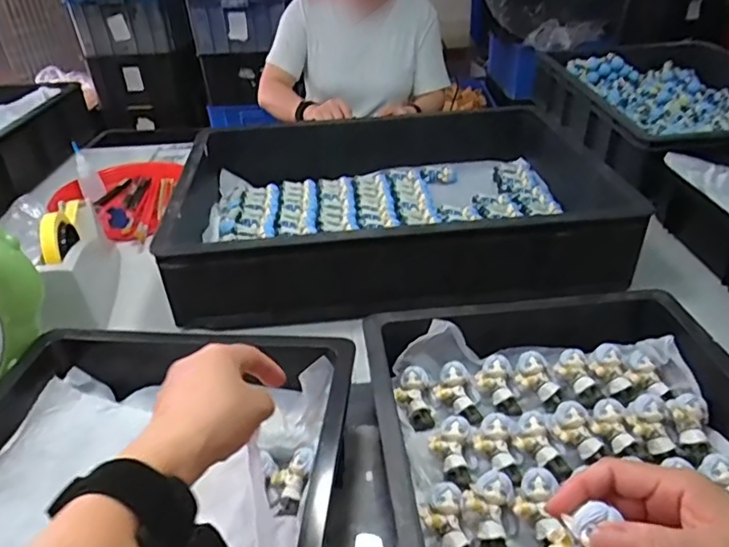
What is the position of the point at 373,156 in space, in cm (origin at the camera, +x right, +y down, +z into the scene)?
(1.6, -20.9, 99.3)

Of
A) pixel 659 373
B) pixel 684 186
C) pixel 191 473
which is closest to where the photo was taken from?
pixel 191 473

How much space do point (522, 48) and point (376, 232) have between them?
1.41 m

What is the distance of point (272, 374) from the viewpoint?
16.38 inches

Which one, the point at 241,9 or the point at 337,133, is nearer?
the point at 337,133

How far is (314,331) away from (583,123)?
61.1cm

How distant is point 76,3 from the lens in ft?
6.83

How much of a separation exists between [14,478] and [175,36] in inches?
82.74

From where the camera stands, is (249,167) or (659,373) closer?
(659,373)

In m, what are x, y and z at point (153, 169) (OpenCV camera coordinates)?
(-0.400, -0.198, 1.053)

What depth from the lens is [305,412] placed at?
51.4 cm

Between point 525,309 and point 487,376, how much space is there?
0.08 metres

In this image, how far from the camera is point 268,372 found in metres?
0.41

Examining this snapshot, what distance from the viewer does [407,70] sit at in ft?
4.16

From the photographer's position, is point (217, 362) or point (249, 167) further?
point (249, 167)

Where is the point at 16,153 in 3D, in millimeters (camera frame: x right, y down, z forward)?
(-617, -213, 983)

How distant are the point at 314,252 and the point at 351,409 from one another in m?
0.20

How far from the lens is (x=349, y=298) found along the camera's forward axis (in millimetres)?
727

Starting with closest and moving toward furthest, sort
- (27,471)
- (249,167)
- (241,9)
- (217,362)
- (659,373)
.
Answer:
(217,362)
(27,471)
(659,373)
(249,167)
(241,9)

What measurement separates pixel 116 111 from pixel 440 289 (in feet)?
6.78

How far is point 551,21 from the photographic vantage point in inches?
68.05

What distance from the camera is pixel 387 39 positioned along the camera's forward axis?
4.067ft

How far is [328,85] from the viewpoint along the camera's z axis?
129.8 cm
